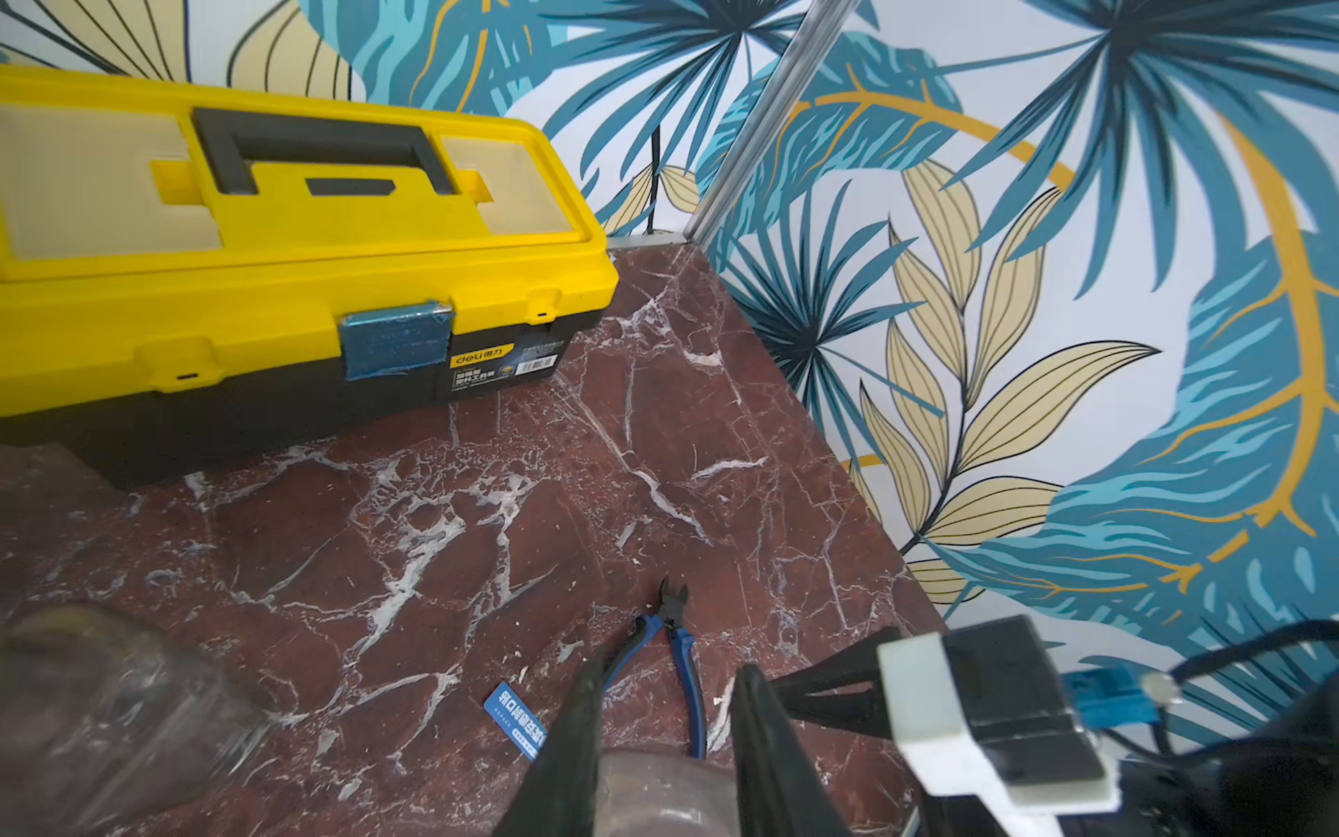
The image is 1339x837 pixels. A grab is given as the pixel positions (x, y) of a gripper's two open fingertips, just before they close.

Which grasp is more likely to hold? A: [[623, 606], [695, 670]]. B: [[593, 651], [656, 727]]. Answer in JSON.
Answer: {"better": "A", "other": "off_balance"}

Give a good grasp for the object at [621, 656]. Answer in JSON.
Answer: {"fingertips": [[628, 610], [688, 672]]}

